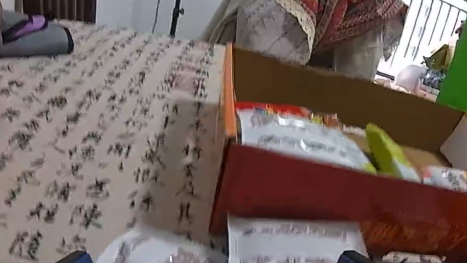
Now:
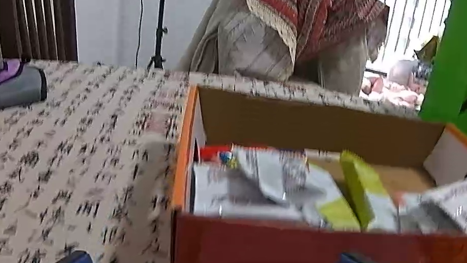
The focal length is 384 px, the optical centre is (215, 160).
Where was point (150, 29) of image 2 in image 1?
[167, 9]
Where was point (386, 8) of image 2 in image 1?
[405, 8]
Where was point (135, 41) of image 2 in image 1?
[151, 19]
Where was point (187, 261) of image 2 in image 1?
[232, 195]
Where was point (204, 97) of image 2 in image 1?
[238, 59]
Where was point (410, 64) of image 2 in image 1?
[419, 70]
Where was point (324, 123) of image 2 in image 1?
[351, 96]
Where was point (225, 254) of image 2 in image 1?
[272, 189]
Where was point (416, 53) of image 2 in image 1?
[425, 60]
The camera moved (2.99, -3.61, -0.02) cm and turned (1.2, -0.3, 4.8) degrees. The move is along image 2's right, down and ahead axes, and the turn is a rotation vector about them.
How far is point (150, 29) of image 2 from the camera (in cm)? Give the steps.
Match in image 1: (167, 9)
Lens distortion: too large to triangulate
Depth ≈ 168.6 cm
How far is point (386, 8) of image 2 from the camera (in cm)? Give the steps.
Match in image 1: (405, 8)
Lens distortion: too large to triangulate
Depth ≈ 108.5 cm
